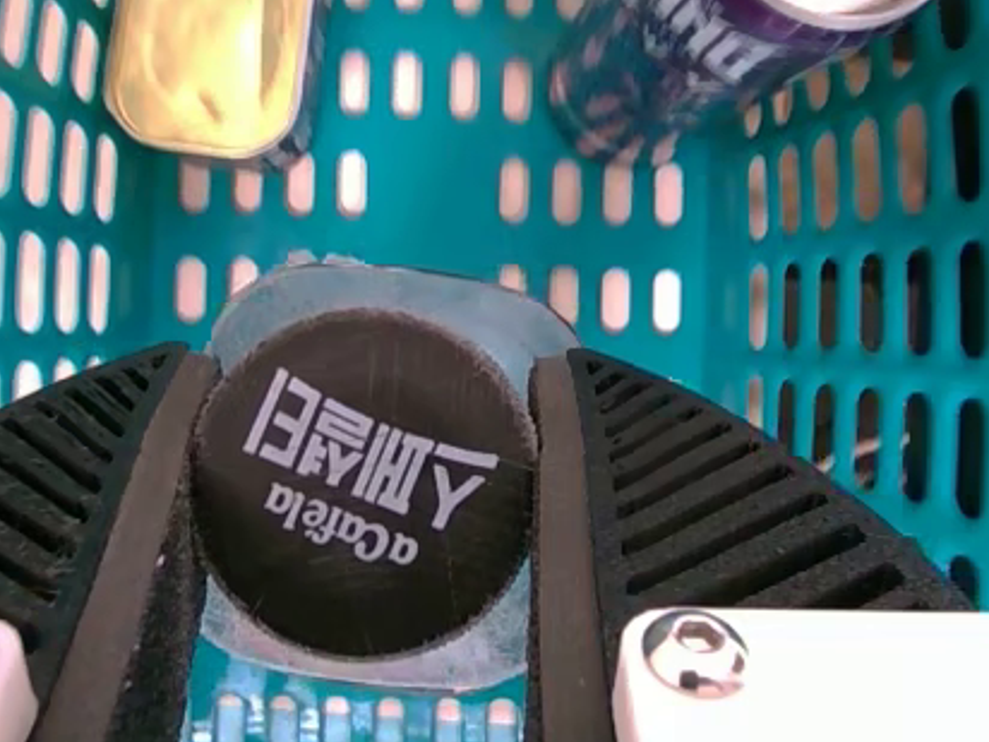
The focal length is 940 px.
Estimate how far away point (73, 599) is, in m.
0.079
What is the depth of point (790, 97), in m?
0.272
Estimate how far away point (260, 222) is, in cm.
32.1
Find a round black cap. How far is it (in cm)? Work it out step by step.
Position in the image: (363, 445)
Endpoints: (352, 657), (372, 311)
Apparent size = √((372 - 352)² + (657 - 311)²) = 347 px
True size ≈ 3.8 cm
Depth = focal length · true size / apparent size = 940 · 3.8 / 347 = 10.3 cm
